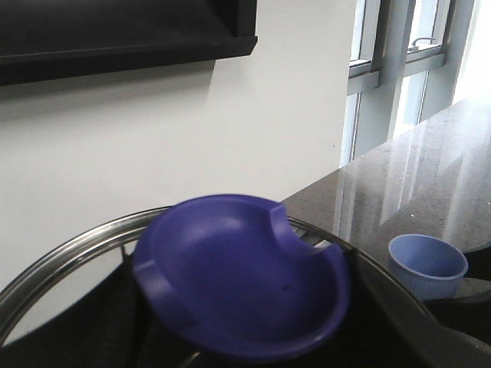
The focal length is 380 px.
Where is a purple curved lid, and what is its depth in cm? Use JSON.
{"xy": [227, 276], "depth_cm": 10.2}
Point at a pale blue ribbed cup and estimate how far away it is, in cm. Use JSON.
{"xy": [428, 264], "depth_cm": 46.0}
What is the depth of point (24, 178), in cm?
38.3
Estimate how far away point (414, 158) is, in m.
0.930
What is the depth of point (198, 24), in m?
0.422
